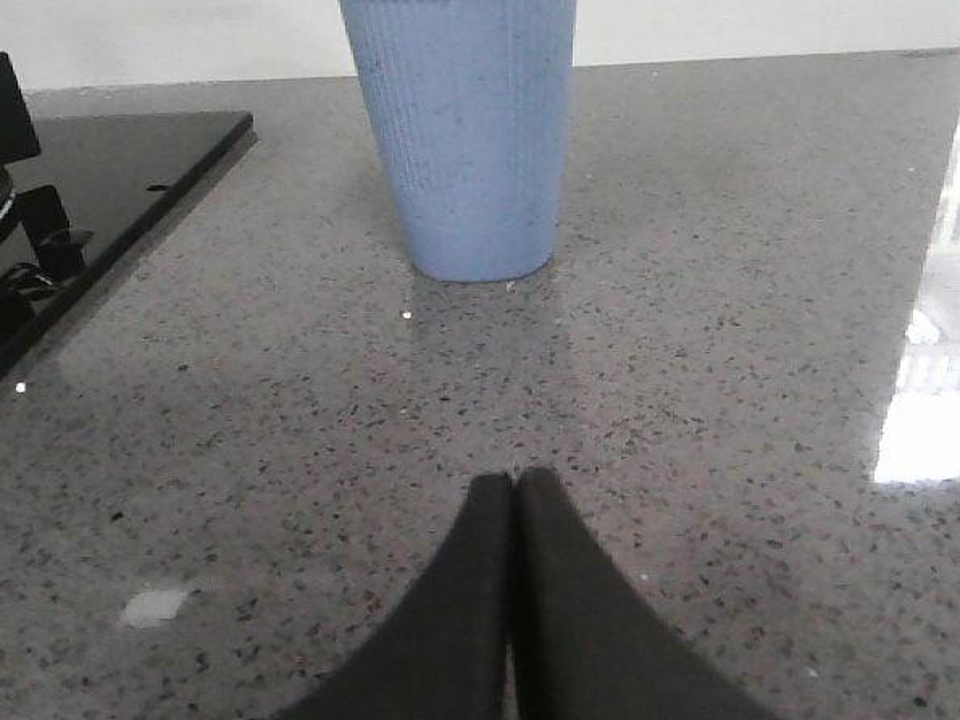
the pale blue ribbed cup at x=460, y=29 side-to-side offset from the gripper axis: 0.7 inches left
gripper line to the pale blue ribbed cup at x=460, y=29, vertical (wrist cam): 2.6 inches up
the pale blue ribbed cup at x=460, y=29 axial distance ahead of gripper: 5.9 inches
